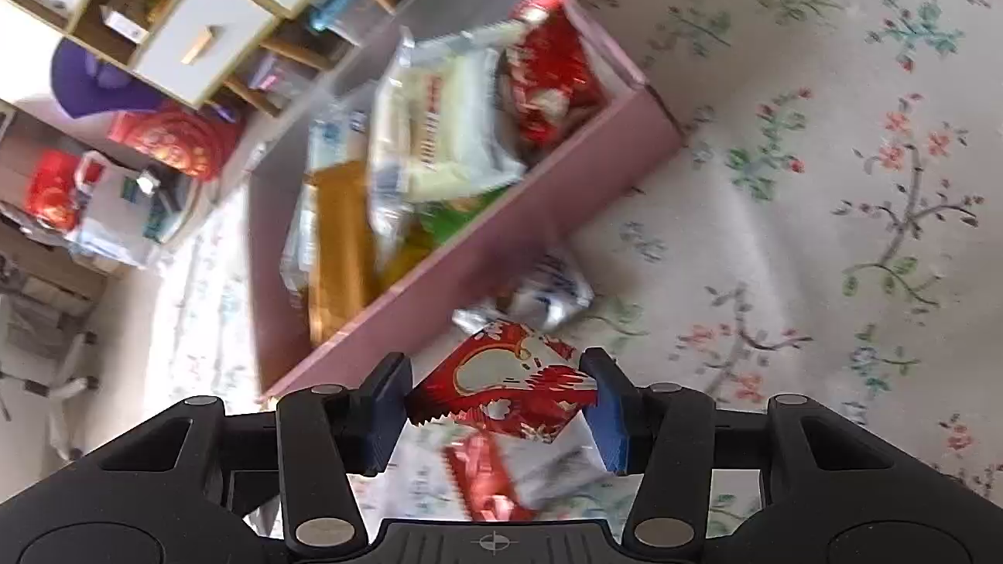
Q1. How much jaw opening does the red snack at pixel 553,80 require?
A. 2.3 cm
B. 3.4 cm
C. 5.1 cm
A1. B

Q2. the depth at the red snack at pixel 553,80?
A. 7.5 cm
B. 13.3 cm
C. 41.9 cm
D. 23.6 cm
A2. D

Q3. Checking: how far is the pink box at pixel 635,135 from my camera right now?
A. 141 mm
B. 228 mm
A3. B

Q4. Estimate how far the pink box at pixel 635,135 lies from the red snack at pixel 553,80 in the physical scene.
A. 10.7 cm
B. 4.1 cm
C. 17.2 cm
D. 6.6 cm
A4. B

